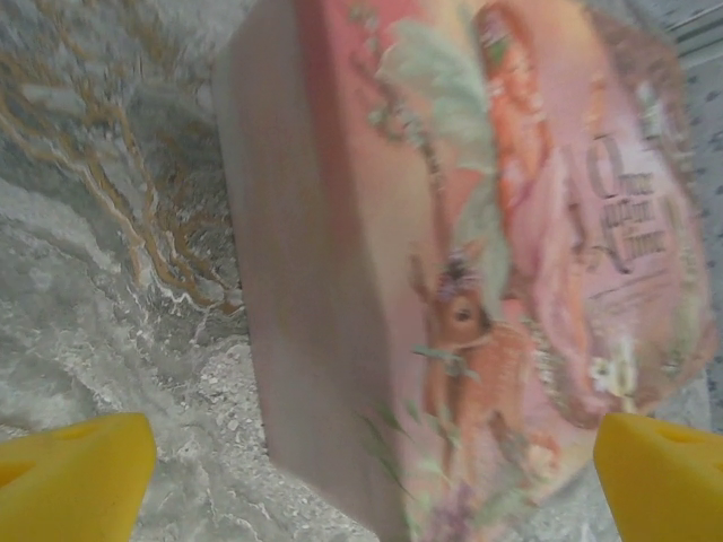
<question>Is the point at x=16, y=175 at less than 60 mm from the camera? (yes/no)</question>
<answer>no</answer>
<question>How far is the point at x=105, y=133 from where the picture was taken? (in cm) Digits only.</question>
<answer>14.9</answer>
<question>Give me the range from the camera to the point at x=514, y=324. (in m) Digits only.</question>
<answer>0.137</answer>
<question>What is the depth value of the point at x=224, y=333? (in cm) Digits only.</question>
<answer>16.9</answer>
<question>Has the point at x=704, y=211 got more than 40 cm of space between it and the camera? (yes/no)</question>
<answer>yes</answer>
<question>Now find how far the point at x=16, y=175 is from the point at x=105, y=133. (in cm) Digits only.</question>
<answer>3.0</answer>
